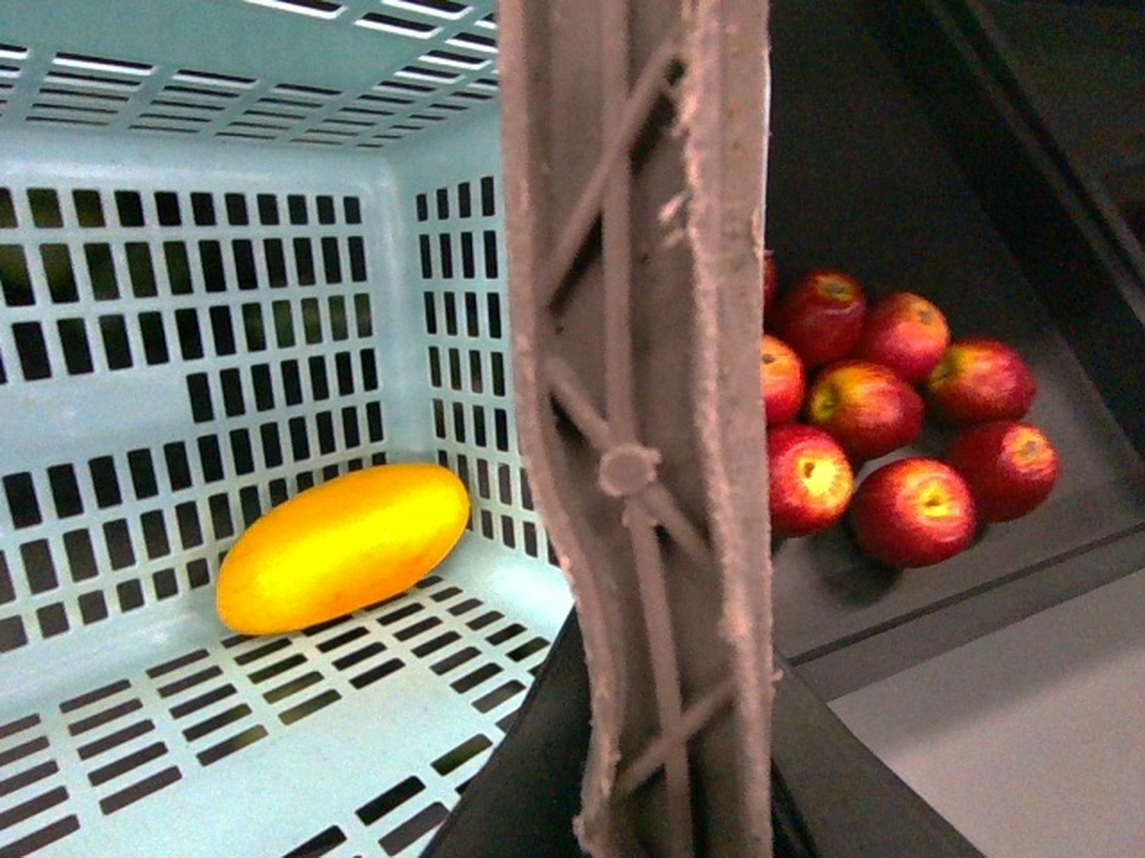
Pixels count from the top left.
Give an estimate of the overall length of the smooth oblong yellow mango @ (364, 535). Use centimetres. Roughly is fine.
Around 11 cm.

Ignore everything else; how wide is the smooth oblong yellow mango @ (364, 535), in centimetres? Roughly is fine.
Around 6 cm.

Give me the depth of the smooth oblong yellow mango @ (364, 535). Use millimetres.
Around 303 mm.

